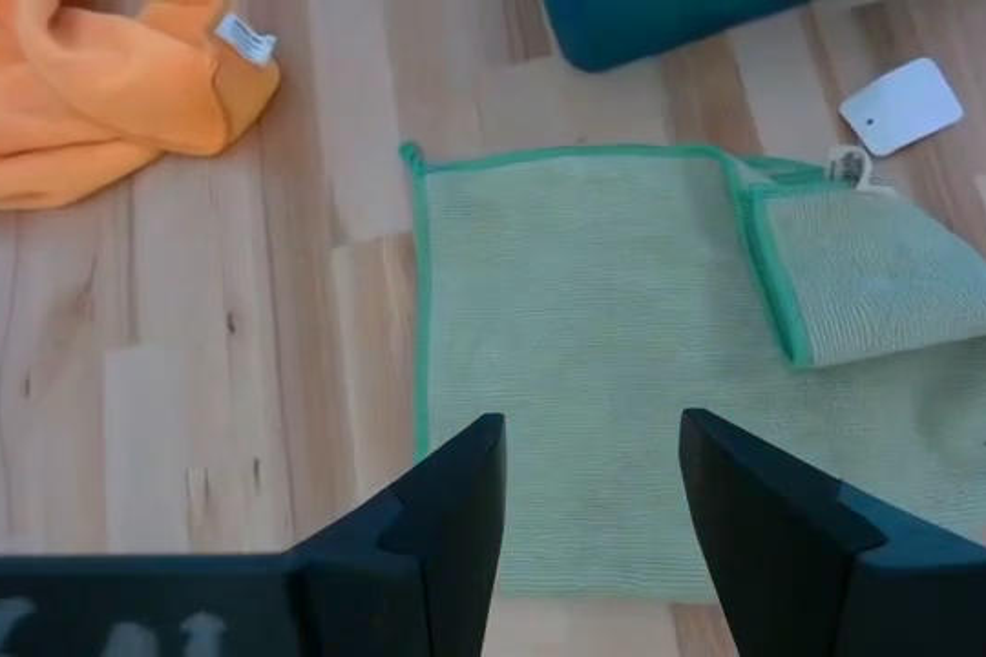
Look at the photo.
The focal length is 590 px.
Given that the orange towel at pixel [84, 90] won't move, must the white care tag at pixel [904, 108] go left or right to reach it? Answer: left
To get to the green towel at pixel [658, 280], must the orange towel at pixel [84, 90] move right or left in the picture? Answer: right
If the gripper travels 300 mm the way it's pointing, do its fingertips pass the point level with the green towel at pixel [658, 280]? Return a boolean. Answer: true
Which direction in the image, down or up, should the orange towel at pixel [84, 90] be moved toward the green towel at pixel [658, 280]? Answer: down
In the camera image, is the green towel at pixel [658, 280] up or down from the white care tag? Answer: down
